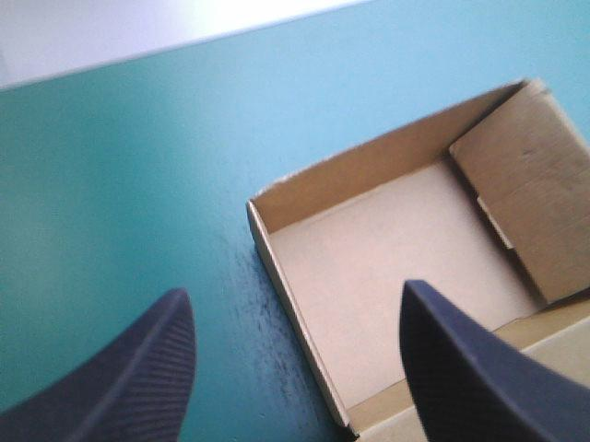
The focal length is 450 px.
Does the spot at 253,389 lie farther from the camera than the spot at 58,426? True or false?
Answer: True
Does the spot at 410,377 lie farther from the camera than the spot at 28,117? True or false?
Answer: False
Does the spot at 49,27 lie farther from the camera than the spot at 411,249? True or false?
Answer: True
How far is the spot at 505,262 from me, looking through this camera?
Answer: The camera is 46.5 cm from the spot at 505,262.
How far apart are the spot at 49,27 and the spot at 410,377 in real space, point to point?
Answer: Approximately 66.4 cm.
